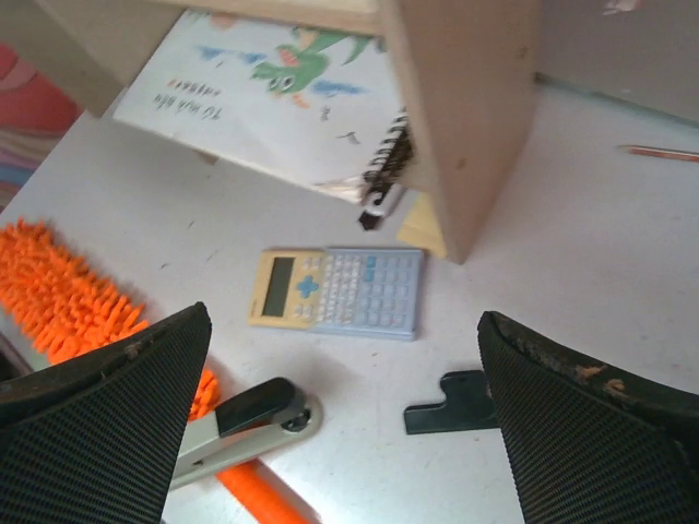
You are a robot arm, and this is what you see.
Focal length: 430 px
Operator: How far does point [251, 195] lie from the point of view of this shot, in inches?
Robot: ~19.0 inches
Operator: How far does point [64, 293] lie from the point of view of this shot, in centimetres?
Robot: ~46.8 centimetres
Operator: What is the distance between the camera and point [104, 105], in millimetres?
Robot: ~630 millimetres
